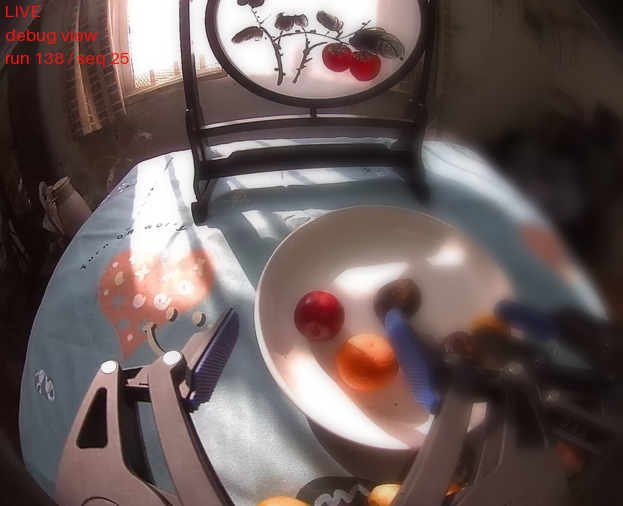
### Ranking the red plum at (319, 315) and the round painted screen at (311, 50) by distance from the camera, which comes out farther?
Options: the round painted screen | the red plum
the round painted screen

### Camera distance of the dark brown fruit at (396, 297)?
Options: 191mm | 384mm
191mm

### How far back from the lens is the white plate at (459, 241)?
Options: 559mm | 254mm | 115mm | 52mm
254mm

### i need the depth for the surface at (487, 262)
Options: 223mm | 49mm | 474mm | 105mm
223mm

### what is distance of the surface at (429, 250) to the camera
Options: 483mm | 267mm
267mm

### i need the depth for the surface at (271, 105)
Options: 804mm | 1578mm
804mm

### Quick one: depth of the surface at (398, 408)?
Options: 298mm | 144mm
144mm

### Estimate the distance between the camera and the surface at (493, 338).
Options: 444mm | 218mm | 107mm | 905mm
107mm

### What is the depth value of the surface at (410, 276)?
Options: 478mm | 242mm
242mm

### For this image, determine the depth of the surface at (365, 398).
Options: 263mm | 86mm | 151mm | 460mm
151mm

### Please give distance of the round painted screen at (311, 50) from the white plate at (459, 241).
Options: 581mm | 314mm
314mm

